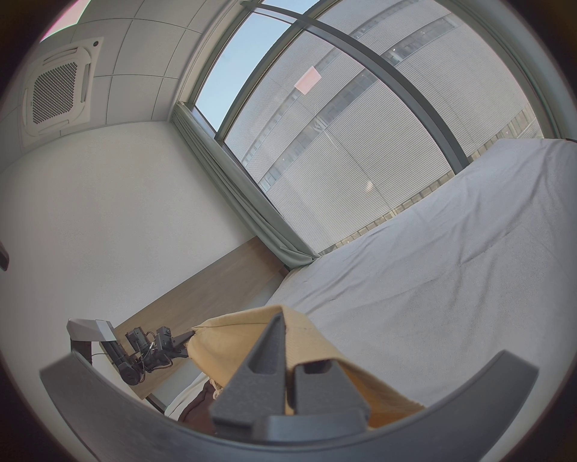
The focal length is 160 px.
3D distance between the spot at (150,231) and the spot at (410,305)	1.479 m
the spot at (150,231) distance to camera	0.922 m
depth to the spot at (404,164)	0.857 m
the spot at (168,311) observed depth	0.727 m
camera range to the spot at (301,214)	1.368 m
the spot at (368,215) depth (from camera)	1.096 m
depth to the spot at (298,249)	1.345 m
